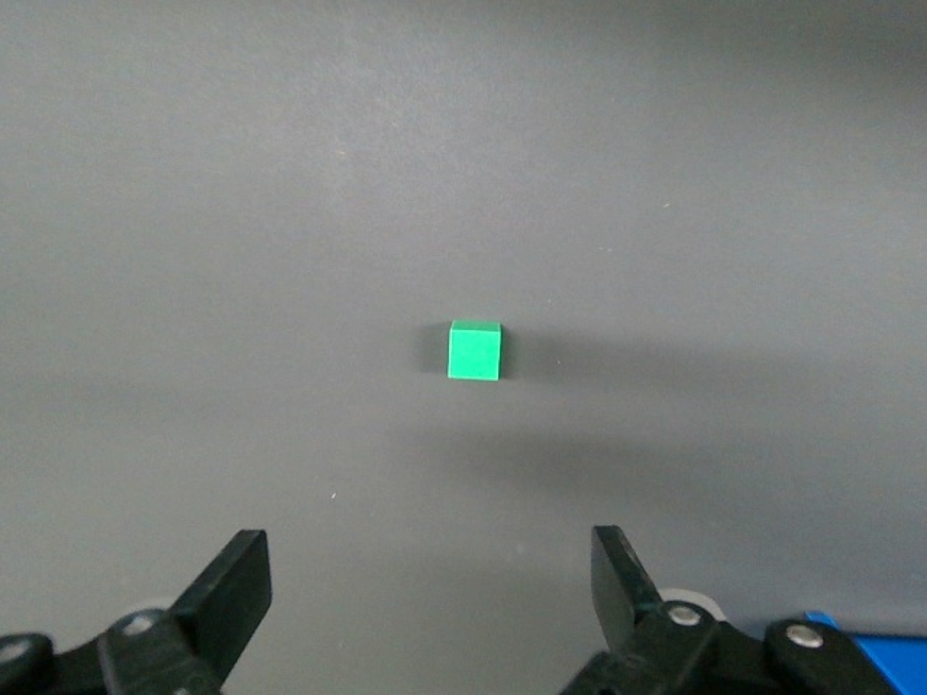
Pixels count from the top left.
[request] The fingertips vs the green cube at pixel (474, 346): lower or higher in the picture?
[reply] lower
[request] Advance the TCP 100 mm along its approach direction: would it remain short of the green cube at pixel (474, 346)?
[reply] yes
